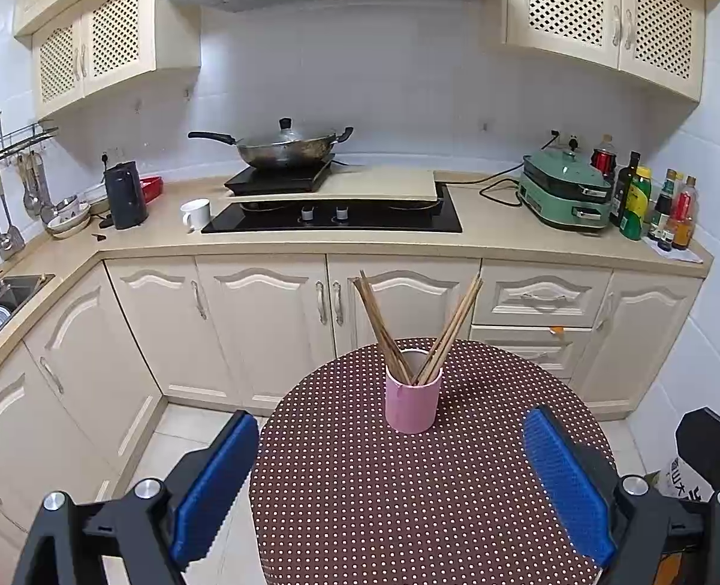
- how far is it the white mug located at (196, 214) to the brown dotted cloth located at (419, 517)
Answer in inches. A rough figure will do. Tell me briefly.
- approx 38 inches
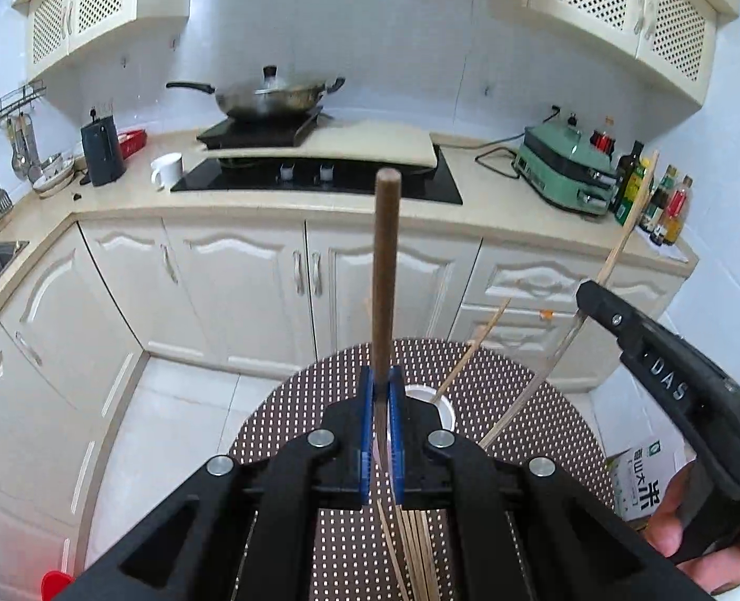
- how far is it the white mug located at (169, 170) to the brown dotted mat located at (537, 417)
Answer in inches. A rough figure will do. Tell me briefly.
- approx 38 inches
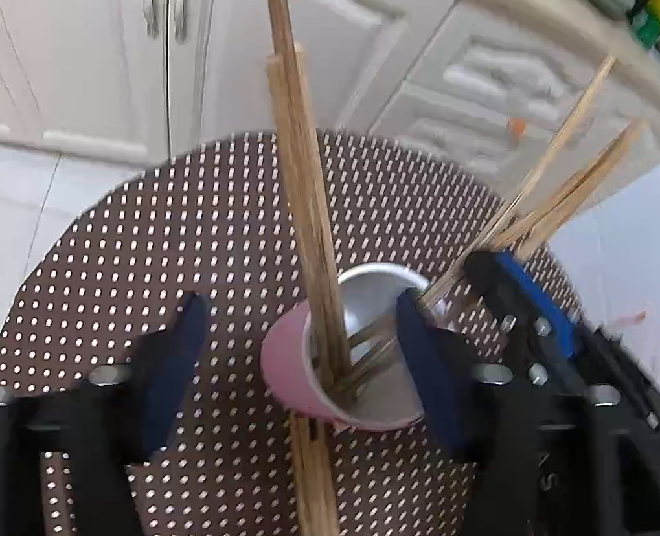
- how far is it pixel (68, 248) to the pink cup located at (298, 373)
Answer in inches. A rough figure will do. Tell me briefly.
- approx 7 inches
